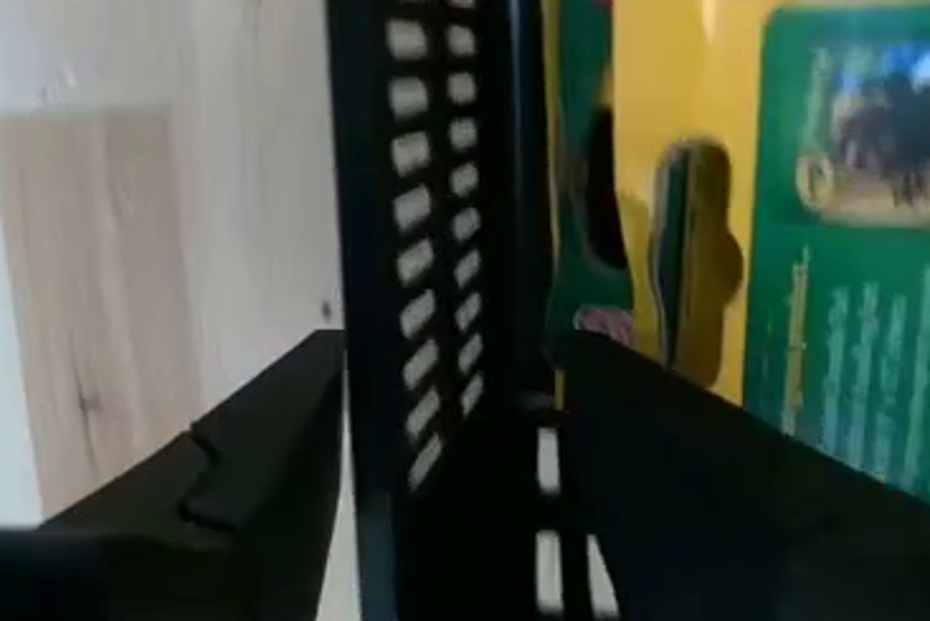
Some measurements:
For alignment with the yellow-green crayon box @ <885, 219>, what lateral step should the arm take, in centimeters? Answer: right: 4.8cm
